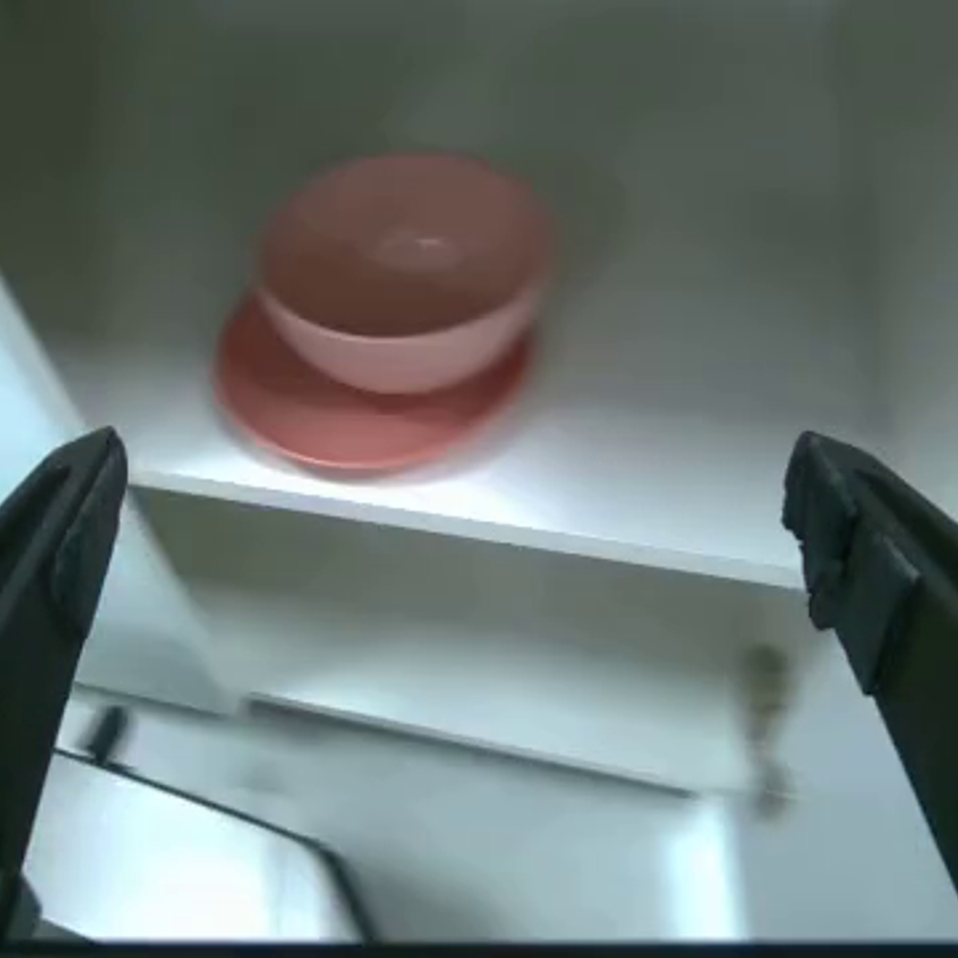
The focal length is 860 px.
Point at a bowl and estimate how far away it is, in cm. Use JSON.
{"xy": [408, 243], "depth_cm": 45.2}
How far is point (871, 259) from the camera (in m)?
0.434
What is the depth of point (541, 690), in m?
0.629
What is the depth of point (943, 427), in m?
0.332
